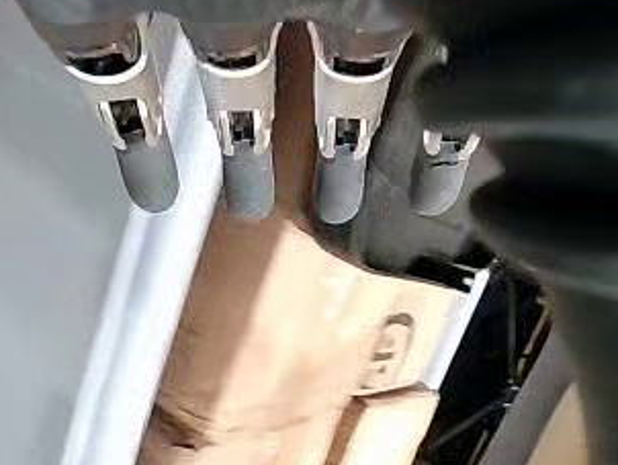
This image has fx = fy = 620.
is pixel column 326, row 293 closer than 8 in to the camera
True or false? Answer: False
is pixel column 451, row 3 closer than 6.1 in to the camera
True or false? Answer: True
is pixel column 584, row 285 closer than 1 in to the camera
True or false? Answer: False
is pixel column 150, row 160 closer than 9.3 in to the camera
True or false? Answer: True
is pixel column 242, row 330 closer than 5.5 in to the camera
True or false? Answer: False
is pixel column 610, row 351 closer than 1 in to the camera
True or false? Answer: False
